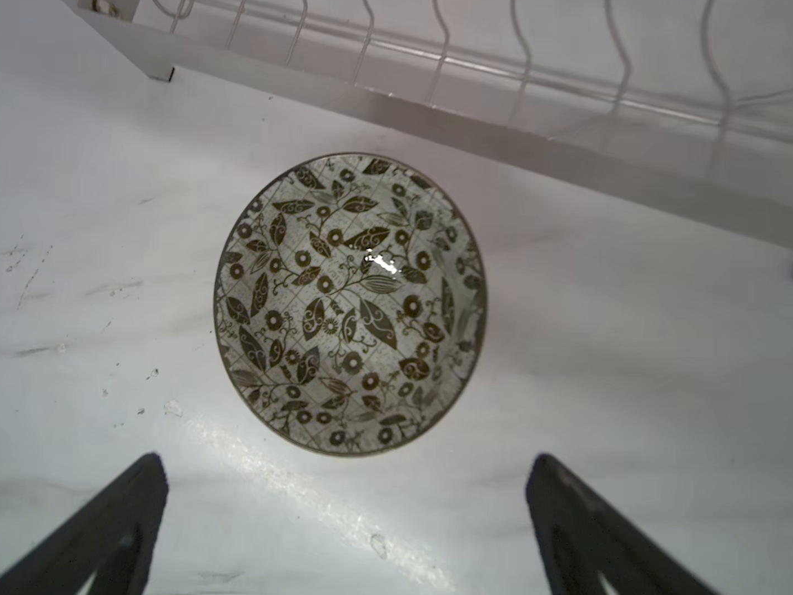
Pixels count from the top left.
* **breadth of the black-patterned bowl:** 12 centimeters
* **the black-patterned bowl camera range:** 20 centimeters
